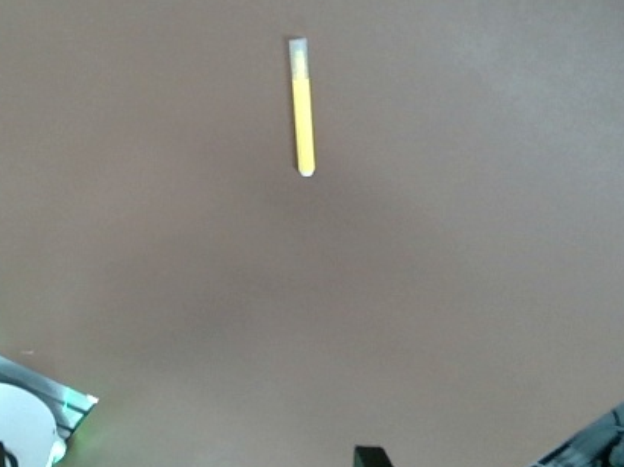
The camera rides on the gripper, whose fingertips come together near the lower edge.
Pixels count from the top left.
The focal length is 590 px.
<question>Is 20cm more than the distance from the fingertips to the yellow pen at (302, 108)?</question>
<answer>No</answer>
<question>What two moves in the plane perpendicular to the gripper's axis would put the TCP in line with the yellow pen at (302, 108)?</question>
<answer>Right 8.8cm, up 14.3cm</answer>
